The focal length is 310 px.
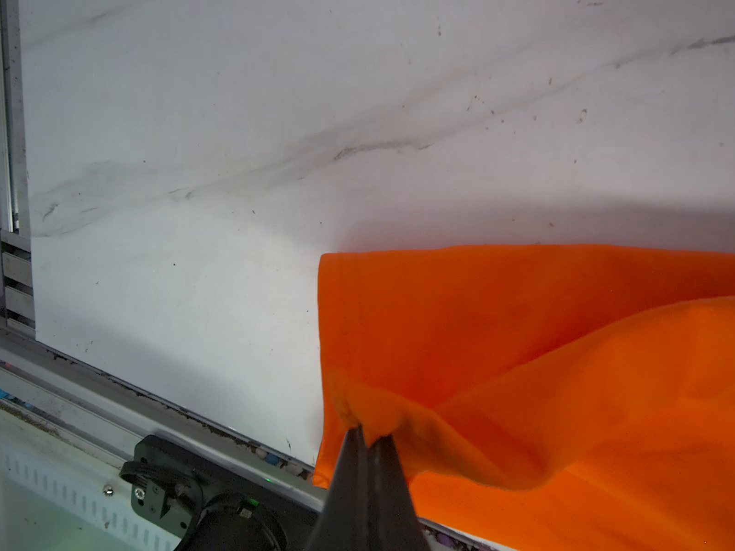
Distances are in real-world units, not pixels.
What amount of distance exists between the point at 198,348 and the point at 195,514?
0.13 m

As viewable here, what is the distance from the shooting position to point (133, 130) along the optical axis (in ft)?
0.61

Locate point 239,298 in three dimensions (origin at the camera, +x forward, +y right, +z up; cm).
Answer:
(19.5, -7.9, -1.3)

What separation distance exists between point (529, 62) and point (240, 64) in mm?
142

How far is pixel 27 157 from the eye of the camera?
0.21 metres

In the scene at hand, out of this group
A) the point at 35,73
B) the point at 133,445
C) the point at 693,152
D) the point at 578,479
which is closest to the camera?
the point at 693,152

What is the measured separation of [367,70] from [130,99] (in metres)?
0.14

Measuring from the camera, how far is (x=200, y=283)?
19.9cm

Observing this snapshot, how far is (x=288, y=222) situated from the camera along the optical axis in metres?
0.17

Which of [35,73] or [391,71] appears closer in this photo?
[391,71]

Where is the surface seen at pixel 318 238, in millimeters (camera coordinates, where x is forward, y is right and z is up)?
(173, -27, 19)

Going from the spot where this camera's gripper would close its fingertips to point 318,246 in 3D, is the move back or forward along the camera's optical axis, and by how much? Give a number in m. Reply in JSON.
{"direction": "forward", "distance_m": 0.079}

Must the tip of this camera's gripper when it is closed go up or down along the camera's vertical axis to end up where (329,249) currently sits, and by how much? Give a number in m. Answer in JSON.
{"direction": "up", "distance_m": 0.063}

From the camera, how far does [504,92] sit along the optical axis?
13.6 cm

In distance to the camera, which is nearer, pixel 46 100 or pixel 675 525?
pixel 675 525

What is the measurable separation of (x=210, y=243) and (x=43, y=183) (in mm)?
133

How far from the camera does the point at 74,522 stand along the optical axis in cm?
28.7

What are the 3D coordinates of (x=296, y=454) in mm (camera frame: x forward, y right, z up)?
(211, -47, -113)

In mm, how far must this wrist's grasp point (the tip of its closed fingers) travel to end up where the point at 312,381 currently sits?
107

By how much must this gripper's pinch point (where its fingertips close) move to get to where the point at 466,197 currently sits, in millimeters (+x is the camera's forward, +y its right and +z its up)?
(54, 46, 85)

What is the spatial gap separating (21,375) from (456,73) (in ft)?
1.29

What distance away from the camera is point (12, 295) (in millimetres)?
263

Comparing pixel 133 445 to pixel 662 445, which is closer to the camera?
pixel 662 445

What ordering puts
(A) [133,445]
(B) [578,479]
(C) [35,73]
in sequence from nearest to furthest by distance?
(B) [578,479]
(C) [35,73]
(A) [133,445]

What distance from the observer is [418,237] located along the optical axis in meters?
0.16

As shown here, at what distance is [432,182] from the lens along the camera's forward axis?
15.2cm

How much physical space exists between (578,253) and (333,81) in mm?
139
